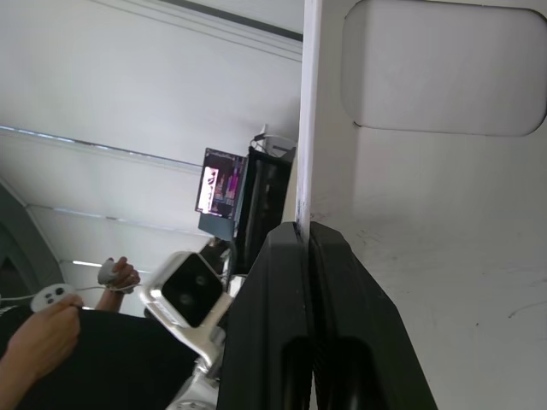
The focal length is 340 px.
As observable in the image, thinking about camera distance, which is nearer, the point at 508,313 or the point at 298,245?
the point at 298,245

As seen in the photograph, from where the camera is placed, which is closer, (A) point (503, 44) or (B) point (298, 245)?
(B) point (298, 245)

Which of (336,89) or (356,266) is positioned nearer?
(356,266)

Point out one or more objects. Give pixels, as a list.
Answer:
- thin white wall (307, 102)

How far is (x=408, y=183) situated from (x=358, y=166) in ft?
0.062

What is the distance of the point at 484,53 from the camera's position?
115 millimetres

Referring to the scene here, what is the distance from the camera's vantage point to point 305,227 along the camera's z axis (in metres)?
0.085

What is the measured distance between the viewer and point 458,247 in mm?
115

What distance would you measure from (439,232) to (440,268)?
0.040 ft

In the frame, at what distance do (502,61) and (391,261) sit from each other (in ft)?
0.264

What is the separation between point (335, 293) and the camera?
0.218ft

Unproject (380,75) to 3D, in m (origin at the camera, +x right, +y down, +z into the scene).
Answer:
(0.038, -0.044, 0.114)

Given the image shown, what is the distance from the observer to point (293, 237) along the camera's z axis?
8.3cm

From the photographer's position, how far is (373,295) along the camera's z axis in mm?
67

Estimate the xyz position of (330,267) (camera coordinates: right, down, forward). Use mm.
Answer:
(13, 13, 72)

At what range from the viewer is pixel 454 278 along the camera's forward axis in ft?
0.377

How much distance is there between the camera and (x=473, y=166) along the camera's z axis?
0.389ft
